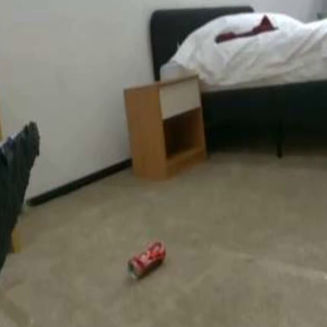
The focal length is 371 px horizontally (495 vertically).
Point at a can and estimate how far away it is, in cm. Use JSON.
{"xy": [146, 259], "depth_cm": 125.7}
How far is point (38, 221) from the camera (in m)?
2.026
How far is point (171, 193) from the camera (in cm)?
204.2
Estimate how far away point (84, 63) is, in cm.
252.1
